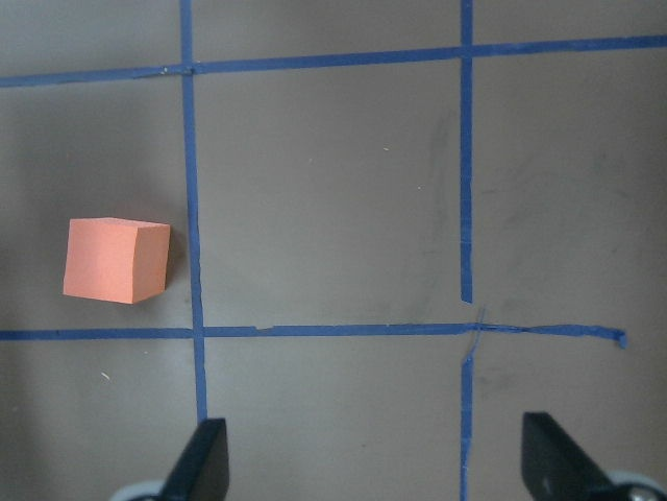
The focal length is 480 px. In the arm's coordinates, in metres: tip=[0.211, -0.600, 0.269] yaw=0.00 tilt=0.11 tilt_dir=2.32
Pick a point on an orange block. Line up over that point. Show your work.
Orange block: at (117, 256)
Going straight down, the gripper lands at: (375, 309)
Offset right in the picture ≈ -0.202 m
Offset up in the picture ≈ 0.054 m
Picture right, in the arm's axes = (cos(yaw), sin(yaw)) = (cos(0.00), sin(0.00)) = (1.000, 0.000)
Picture up, in the arm's axes = (-sin(yaw), cos(yaw)) = (0.000, 1.000)
Move = offset right × picture right + offset up × picture up = -0.202 × (1.000, 0.000) + 0.054 × (0.000, 1.000) = (-0.202, 0.054) m
New position = tip + move = (0.211, -0.600) + (-0.202, 0.054) = (0.009, -0.546) m
Length of the move = √((-0.202)² + 0.054²) = 0.209 m
Lined up before the move (within 0.02 m)? 0.209 ≥ 0.02, so no
